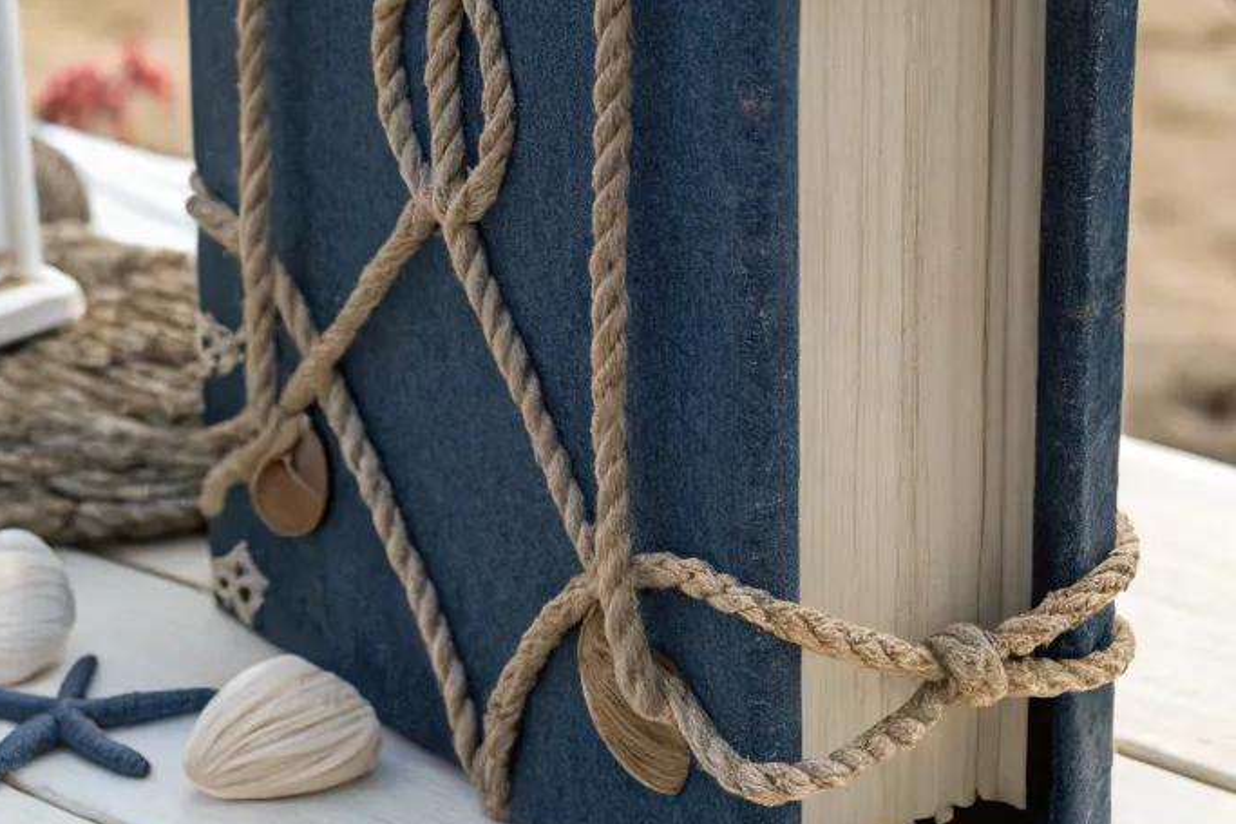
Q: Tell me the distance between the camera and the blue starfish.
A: around 76 centimeters
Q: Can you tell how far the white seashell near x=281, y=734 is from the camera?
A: around 74 centimeters
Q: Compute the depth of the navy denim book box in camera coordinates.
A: around 66 centimeters
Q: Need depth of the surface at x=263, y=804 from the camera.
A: around 74 centimeters
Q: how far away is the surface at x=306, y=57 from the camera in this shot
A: around 75 centimeters
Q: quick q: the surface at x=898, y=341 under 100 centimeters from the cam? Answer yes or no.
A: yes
